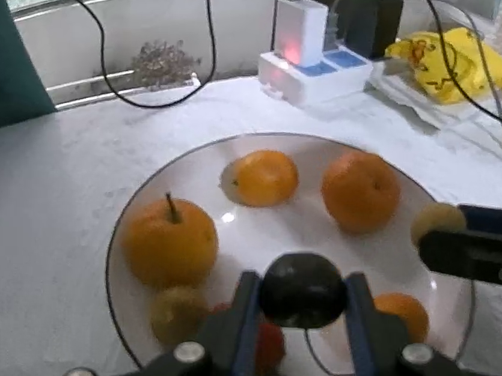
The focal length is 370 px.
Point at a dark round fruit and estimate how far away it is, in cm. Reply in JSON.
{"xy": [300, 291], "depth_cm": 10.8}
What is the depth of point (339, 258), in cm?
19.6
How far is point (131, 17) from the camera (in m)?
1.421
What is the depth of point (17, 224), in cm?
18.0
